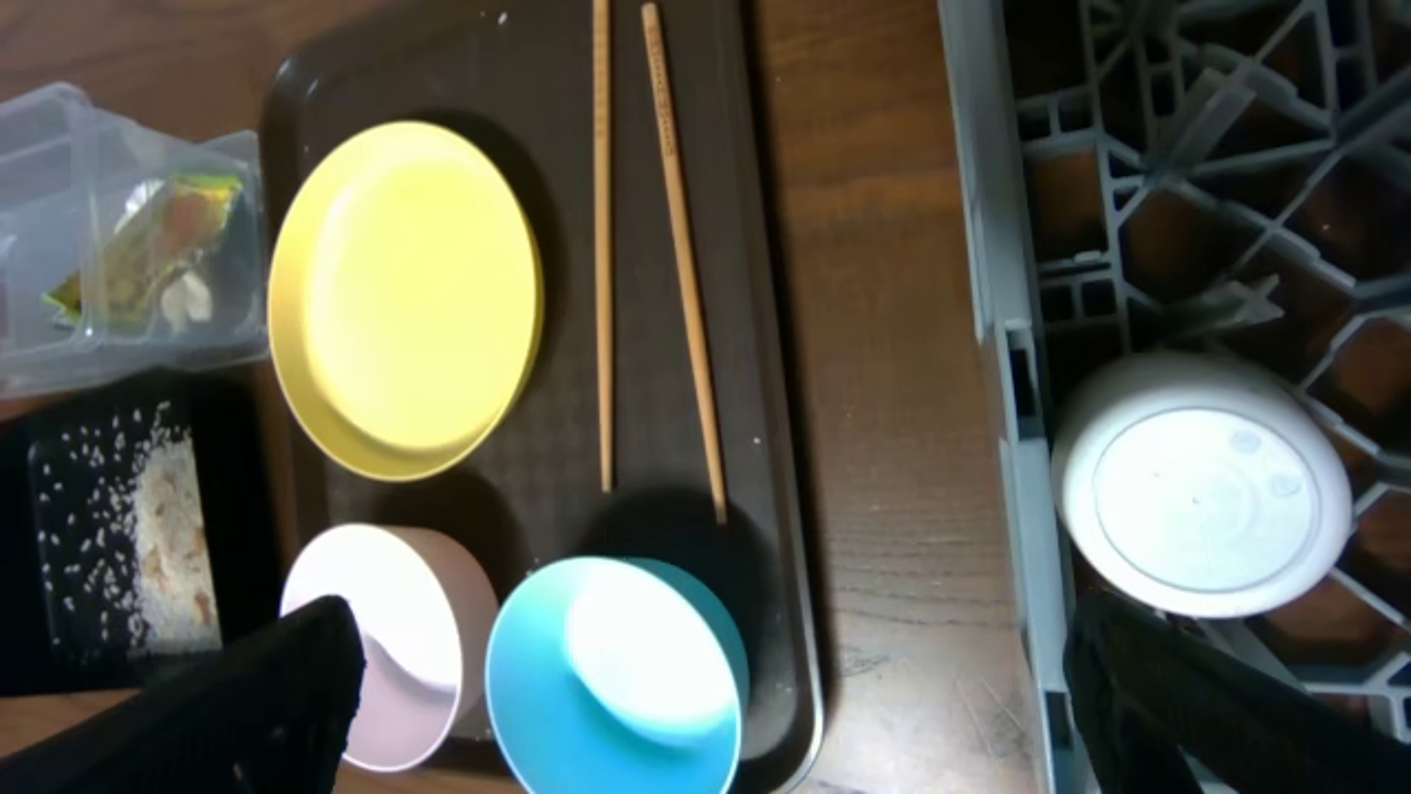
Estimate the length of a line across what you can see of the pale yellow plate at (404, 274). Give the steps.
Real size ≈ 18.4 cm
Opposite edges: (405, 122), (405, 479)
Apparent size = 479 − 122 = 357 px
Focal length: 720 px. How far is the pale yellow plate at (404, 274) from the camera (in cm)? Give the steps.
Distance from the camera = focal length × real size / apparent size = 720 × 18.4 / 357 = 37.1 cm
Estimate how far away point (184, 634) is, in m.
0.461
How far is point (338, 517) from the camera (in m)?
0.411
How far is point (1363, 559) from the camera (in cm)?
23.3
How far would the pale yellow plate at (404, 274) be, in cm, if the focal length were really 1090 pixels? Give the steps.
Distance from the camera = focal length × real size / apparent size = 1090 × 18.4 / 357 = 56.2 cm
